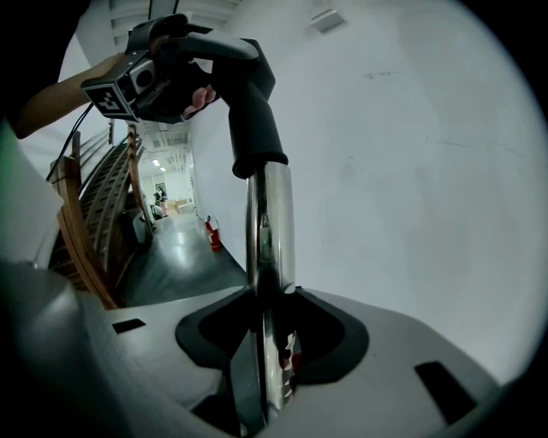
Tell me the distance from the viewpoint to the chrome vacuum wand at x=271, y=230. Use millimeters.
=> ~89 millimeters.
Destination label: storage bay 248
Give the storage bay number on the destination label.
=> The storage bay number is 248.
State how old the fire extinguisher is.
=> The photo doesn't show how old the fire extinguisher is, so I can't tell.
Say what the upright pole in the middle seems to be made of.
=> Shiny, chrome-like metal
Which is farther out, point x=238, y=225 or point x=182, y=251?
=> Point x=182, y=251.
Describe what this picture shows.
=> A fisheye view shows a shiny upright pole with a black top in front of a white wall, with a hand holding a device at the upper left and a corridor with a red fire extinguisher behind.
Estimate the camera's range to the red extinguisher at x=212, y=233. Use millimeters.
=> ~1542 millimeters.
